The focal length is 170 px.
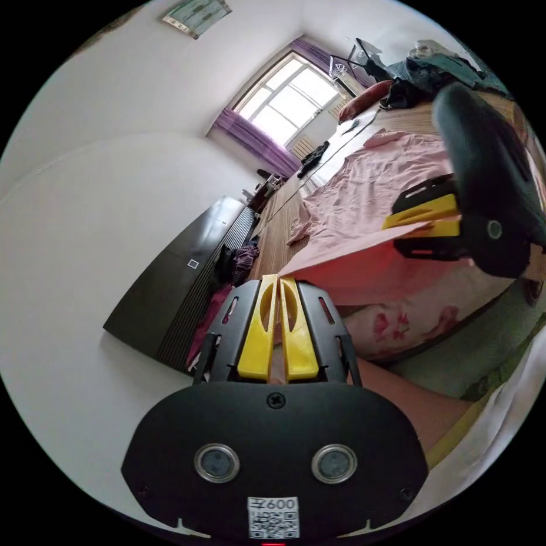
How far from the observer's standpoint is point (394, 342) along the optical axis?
12.07 inches

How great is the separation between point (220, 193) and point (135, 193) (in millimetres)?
1551

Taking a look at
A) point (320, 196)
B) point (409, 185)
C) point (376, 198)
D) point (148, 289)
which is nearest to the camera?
point (409, 185)

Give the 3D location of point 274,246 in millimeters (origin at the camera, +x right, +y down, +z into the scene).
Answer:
(9, -172, 1082)

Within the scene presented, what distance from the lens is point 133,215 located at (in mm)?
1466

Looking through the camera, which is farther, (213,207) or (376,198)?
(213,207)

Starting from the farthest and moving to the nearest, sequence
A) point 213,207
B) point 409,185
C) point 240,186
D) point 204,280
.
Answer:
point 240,186 → point 213,207 → point 204,280 → point 409,185

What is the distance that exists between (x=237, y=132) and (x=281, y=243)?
528.7 centimetres

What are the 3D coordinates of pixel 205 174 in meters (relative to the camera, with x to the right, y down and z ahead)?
(-1.374, -2.005, 2.896)

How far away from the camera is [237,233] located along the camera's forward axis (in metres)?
2.336

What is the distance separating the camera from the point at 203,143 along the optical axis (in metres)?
3.817

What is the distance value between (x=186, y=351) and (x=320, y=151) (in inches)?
98.08

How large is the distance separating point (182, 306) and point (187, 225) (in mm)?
1128

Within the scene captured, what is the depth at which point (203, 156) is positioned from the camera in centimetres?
331.4

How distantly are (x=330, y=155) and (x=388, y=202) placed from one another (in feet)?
3.966

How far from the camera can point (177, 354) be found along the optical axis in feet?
3.501

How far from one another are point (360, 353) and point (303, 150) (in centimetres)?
565.3

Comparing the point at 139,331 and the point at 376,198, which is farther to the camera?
the point at 139,331

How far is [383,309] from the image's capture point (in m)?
0.304

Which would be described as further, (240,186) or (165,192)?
(240,186)

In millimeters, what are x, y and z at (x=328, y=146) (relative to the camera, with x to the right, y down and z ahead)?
(670, -1555, 1641)

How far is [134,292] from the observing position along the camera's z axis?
44.46 inches

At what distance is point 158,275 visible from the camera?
1.331m
